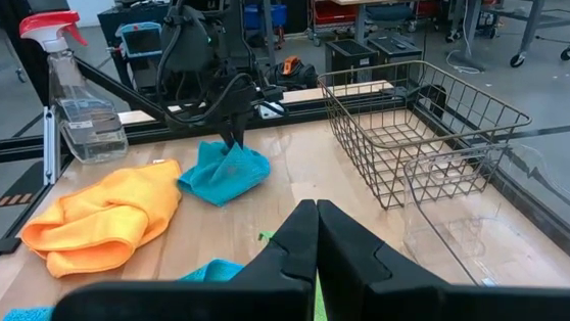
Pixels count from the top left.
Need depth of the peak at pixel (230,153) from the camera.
about 0.52 m
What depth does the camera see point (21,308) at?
about 0.39 m
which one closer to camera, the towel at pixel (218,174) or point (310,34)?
the towel at pixel (218,174)
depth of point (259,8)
about 3.70 m
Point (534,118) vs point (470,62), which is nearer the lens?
point (534,118)
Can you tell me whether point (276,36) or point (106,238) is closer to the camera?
point (106,238)
